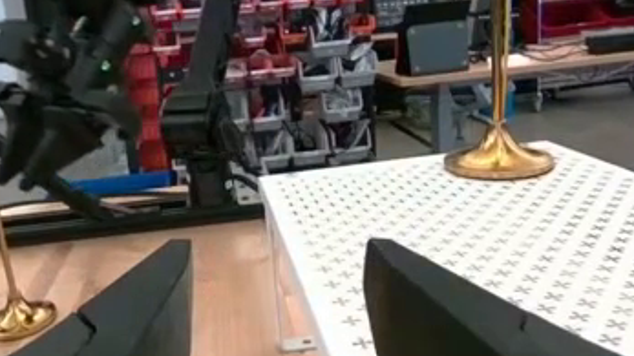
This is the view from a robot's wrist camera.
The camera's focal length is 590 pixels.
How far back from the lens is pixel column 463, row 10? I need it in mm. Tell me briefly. Depth: 2304 millimeters.
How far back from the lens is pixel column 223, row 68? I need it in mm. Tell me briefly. Depth: 734 millimeters.
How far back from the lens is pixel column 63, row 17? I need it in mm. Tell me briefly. Depth: 490 millimeters.
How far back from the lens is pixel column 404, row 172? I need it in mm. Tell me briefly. Depth: 413 millimeters.
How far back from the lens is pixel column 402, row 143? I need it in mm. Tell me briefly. Depth: 3610 millimeters.
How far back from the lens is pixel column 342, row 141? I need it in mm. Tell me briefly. Depth: 2401 millimeters.
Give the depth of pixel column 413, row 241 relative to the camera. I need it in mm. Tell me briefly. 303 millimeters or so.
